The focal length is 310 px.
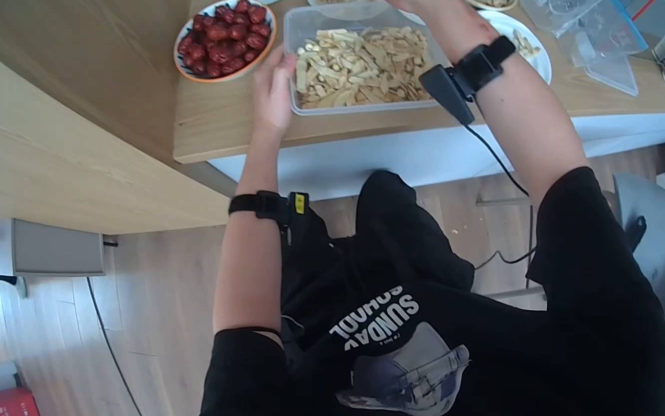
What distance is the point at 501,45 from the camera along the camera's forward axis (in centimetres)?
23.5

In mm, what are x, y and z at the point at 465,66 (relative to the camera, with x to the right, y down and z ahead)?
(129, -134, 255)

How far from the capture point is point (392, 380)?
0.31 metres

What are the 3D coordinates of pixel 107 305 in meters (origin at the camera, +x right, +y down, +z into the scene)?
(-1.162, 0.544, 1.224)

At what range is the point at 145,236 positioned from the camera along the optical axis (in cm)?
122.5

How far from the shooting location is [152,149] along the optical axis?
37.8cm

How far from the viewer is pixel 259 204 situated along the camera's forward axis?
0.36m

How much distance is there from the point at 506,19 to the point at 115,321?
1907 mm

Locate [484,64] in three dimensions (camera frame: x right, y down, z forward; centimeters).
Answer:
(14.3, -13.1, 23.9)

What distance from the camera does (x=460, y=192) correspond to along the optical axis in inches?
49.73

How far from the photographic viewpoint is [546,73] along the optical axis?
0.42 m

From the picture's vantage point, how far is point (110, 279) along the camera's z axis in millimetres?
1225

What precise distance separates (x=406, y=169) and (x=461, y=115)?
562 mm

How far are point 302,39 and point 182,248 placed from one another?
44.74 inches

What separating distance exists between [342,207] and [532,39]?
976 mm

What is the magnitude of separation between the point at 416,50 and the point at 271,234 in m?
0.34

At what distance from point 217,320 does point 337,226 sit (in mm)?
937

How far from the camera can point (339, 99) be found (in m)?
0.41
